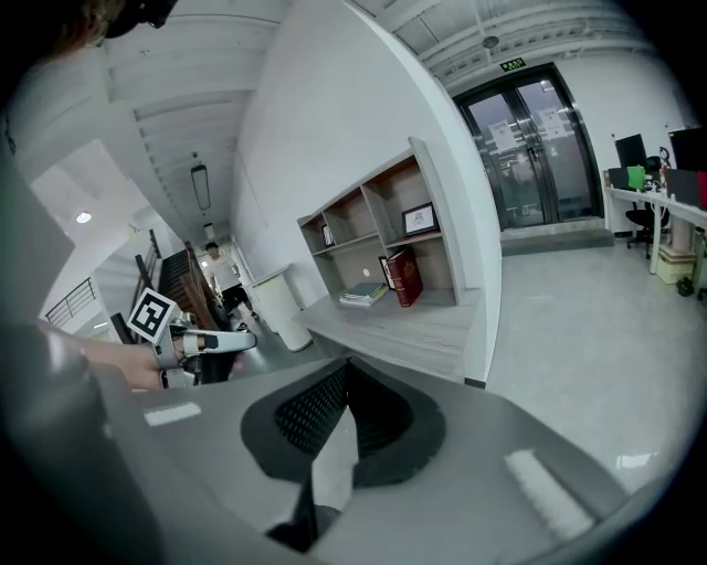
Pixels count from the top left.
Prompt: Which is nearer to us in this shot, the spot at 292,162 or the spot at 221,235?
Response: spot at 292,162

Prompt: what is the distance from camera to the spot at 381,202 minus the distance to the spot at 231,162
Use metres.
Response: -1.31

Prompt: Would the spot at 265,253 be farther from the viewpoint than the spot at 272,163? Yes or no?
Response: yes

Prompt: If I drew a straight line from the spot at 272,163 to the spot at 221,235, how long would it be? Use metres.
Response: 4.19

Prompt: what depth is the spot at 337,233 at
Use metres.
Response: 0.99

